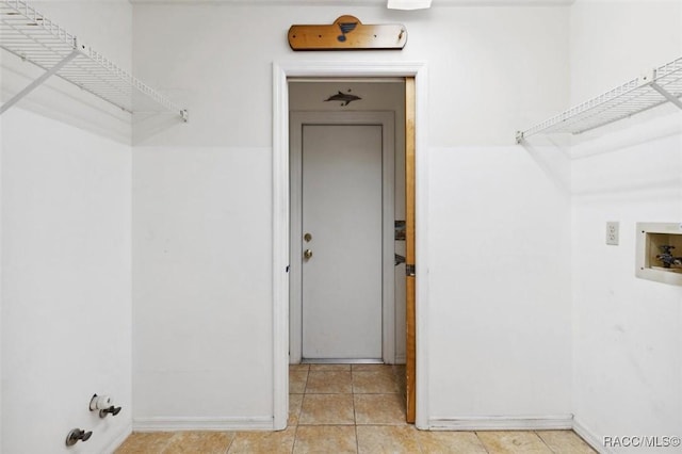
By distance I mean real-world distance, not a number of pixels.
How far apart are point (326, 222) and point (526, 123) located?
1.60m

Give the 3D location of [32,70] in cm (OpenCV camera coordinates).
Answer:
(-114, -58, 131)

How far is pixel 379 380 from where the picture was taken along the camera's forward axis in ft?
8.39

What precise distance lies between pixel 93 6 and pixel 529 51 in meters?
2.19

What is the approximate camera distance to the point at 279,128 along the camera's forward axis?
1.93 meters

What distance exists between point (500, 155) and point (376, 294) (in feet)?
4.89

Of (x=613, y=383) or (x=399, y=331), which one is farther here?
(x=399, y=331)

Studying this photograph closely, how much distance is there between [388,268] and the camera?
9.47ft

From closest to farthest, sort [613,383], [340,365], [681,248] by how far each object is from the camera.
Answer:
[681,248] → [613,383] → [340,365]

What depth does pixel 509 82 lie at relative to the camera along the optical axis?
1.95m

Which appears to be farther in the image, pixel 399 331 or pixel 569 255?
pixel 399 331

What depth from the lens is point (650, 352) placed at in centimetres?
147

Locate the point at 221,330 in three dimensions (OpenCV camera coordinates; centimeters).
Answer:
(-66, 57, 195)

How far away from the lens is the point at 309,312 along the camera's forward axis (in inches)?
116

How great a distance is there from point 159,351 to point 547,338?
2.14m

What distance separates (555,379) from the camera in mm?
1953

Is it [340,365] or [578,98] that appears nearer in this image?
[578,98]

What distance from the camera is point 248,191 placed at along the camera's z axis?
1952mm

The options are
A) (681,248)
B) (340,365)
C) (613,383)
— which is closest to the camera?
(681,248)

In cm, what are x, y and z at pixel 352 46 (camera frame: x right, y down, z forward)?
(6, -97, 191)

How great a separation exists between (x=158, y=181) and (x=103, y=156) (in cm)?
29

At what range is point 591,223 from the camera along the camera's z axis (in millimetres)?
1812

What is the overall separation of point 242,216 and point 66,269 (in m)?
0.80
